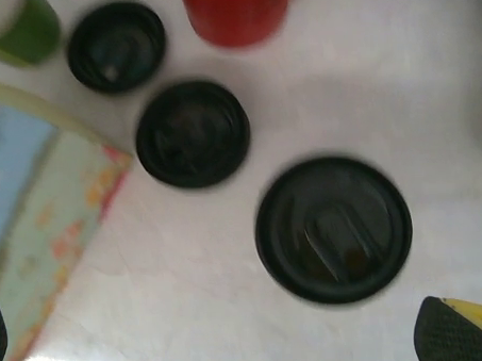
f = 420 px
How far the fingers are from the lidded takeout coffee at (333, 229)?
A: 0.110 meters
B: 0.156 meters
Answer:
B
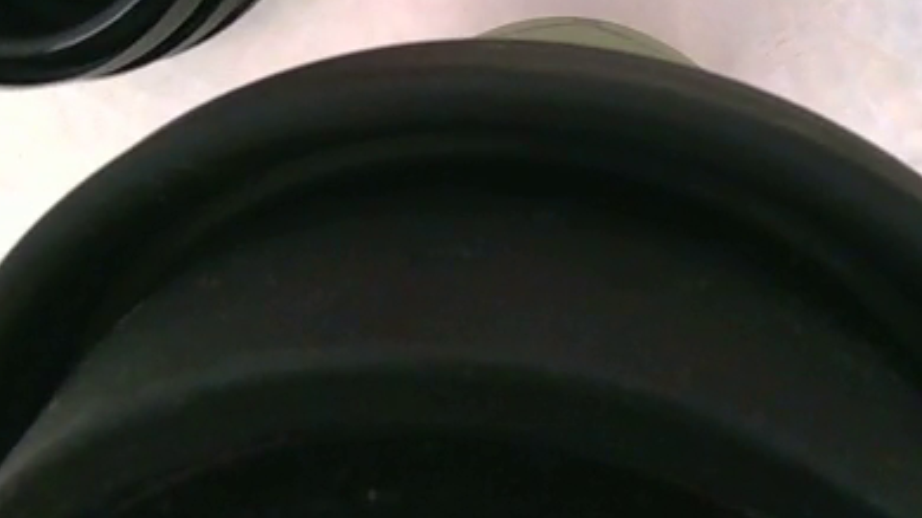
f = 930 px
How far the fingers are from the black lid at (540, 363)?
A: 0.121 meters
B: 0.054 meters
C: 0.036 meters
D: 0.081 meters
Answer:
B
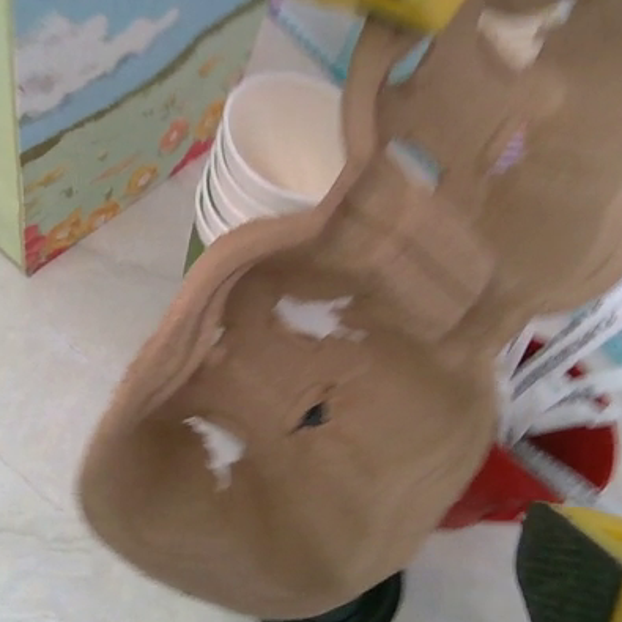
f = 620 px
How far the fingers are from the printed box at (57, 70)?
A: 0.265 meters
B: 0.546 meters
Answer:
A
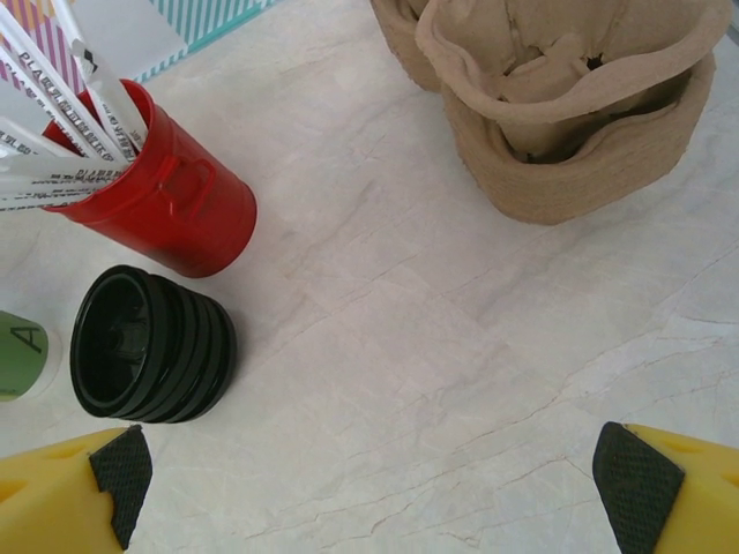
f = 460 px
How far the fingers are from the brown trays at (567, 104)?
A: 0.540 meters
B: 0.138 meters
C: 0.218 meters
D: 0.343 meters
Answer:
B
